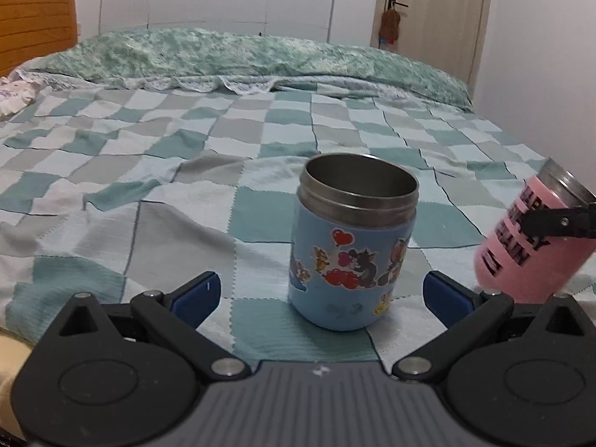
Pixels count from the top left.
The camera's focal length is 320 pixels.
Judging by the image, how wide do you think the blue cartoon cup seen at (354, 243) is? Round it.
3 in.
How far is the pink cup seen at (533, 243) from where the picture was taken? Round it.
7 in.
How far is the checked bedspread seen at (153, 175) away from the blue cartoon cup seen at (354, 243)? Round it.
13 in.
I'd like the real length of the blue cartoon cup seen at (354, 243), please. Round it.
5 in.
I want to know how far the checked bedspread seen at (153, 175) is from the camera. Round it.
16 in.
